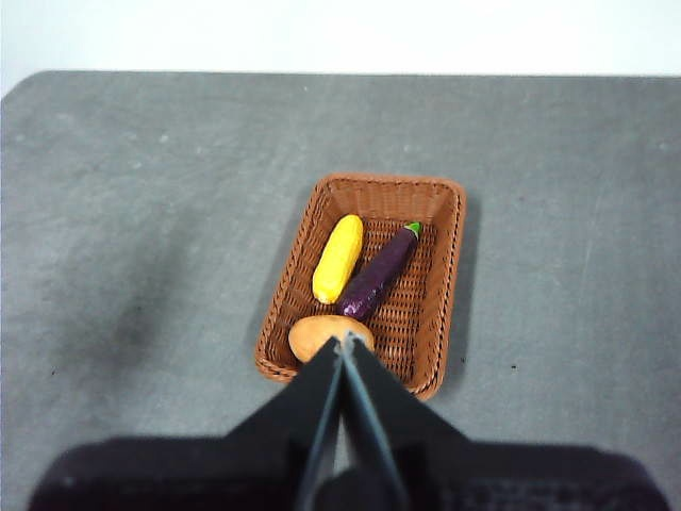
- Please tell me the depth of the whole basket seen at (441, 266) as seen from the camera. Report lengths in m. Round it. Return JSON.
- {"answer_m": 0.53}
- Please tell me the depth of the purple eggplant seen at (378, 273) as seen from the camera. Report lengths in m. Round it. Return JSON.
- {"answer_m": 0.54}
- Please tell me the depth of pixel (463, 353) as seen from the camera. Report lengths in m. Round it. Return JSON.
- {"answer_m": 0.53}
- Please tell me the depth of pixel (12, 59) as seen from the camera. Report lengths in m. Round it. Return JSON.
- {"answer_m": 0.99}
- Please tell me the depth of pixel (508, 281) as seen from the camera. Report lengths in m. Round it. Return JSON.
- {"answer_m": 0.57}
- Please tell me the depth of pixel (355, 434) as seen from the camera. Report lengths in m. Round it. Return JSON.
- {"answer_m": 0.10}
